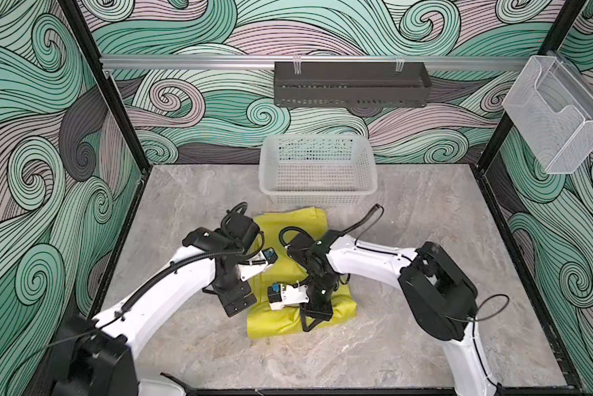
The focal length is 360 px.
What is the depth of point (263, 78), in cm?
102.7
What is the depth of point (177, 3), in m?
0.87
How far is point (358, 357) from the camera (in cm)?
83.5
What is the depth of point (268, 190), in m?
1.04
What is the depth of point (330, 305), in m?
0.81
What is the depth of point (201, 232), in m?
0.60
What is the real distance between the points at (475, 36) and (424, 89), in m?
0.19
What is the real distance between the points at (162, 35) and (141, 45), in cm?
7.1
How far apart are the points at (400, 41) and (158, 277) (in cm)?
83.2
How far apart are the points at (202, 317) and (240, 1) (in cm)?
78.8
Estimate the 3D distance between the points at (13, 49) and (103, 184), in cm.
41.2
